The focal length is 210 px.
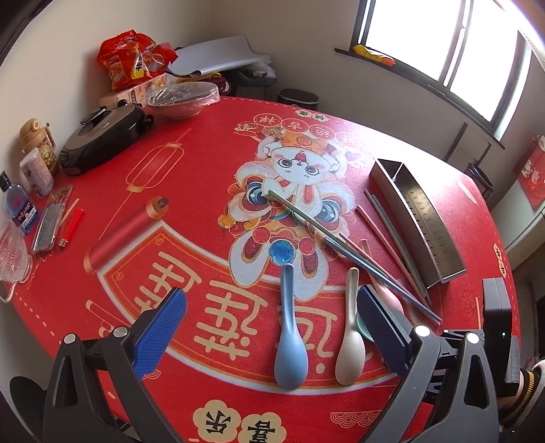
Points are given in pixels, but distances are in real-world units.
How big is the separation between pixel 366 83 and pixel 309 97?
0.380 meters

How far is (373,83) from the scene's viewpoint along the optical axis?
97.5cm

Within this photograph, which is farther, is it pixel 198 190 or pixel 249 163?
pixel 249 163

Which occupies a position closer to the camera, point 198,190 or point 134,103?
point 198,190

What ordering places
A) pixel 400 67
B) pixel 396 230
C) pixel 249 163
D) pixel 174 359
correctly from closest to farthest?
pixel 174 359
pixel 396 230
pixel 249 163
pixel 400 67

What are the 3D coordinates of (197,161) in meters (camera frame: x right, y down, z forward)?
(-0.143, -0.116, 0.376)

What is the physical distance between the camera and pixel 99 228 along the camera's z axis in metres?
0.260

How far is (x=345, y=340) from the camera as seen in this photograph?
0.662 ft

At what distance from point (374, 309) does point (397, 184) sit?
1.372ft

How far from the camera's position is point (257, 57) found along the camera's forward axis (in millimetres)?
893

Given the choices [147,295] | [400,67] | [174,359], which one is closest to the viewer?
[174,359]

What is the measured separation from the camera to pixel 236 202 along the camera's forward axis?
323 mm

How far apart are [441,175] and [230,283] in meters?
0.672

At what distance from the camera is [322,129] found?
513mm

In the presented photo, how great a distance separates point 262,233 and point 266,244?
0.060ft

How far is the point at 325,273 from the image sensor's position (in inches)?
10.47

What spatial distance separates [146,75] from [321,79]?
38.90 inches

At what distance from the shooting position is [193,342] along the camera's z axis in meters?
0.194

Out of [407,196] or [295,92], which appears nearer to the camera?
[407,196]

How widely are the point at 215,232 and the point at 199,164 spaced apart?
0.158 m

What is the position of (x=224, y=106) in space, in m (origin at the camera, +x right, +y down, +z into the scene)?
(-0.142, -0.343, 0.548)

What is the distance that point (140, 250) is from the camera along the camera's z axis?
251mm

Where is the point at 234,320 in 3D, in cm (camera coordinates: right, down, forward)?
(-4.3, 11.1, 21.6)
